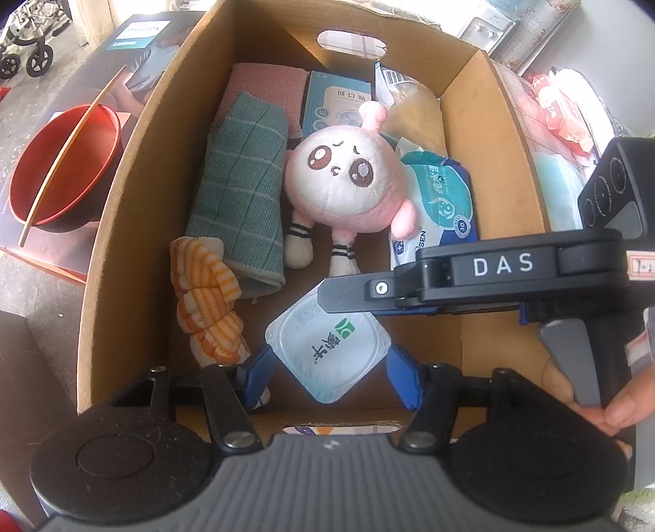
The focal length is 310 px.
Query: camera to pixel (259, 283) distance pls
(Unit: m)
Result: ~0.230 metres
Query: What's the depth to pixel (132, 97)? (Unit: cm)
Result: ~31.2 centimetres
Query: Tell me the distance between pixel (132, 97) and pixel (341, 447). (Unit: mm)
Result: ~485 millimetres
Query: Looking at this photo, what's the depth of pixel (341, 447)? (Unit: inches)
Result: ~2.3 inches
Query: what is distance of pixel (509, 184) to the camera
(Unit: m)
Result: ~0.225 metres
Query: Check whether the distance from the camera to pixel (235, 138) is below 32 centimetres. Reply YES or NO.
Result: YES
